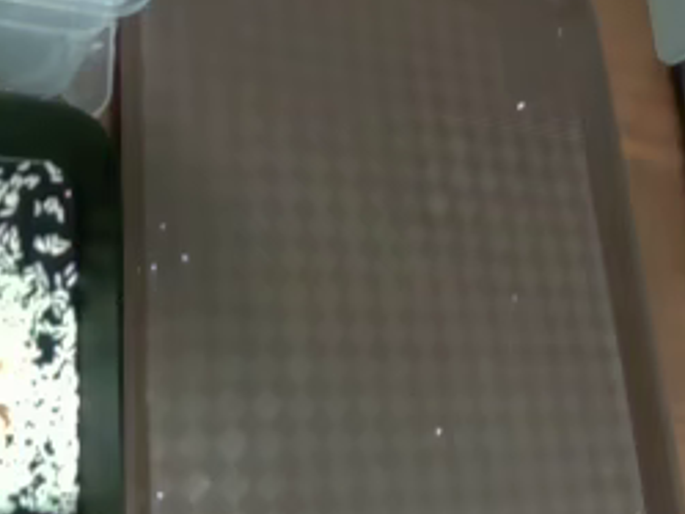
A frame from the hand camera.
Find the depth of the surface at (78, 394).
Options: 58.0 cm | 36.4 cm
36.4 cm

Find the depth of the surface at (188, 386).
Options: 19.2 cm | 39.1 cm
39.1 cm

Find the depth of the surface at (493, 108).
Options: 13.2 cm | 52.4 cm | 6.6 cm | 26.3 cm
52.4 cm

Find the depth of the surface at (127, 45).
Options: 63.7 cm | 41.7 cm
41.7 cm

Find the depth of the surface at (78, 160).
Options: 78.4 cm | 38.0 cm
38.0 cm

